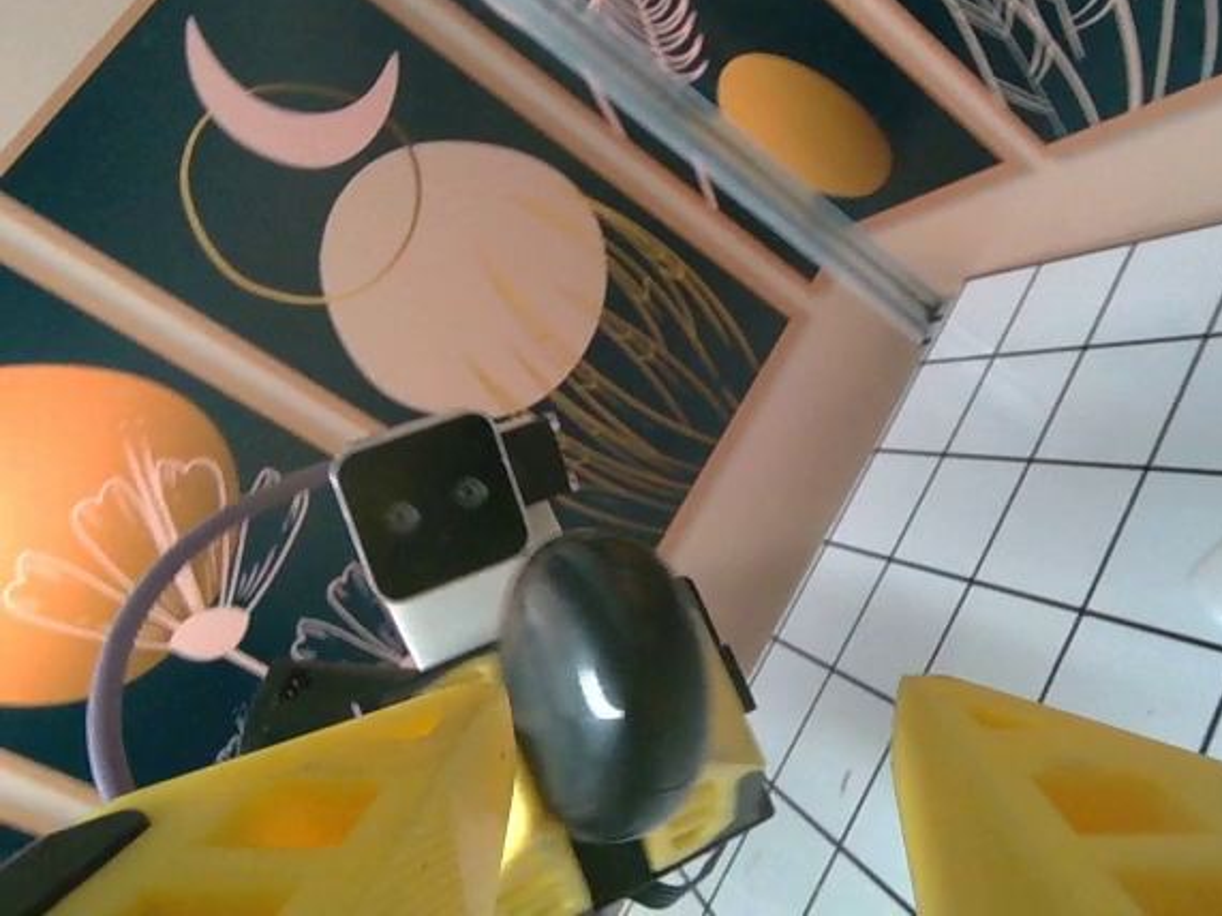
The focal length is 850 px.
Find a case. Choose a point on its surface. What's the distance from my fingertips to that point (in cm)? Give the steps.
Where the fingertips would meet: pixel (703, 723), depth ≈ 9.3 cm
Case: pixel (606, 681), depth ≈ 12.1 cm
Ahead = object depth − fingertip depth = 12.1 − 9.3 = 2.8 cm
Right of the fingertips ≈ -1.3 cm
Down from the fingertips ≈ 0.4 cm
Distance = √(ahead² + right² + down²) = √(2.8² + (-1.3)² + 0.4²) = 3.1 cm
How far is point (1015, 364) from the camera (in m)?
0.70
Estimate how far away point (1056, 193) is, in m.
0.66
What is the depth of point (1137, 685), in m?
0.45
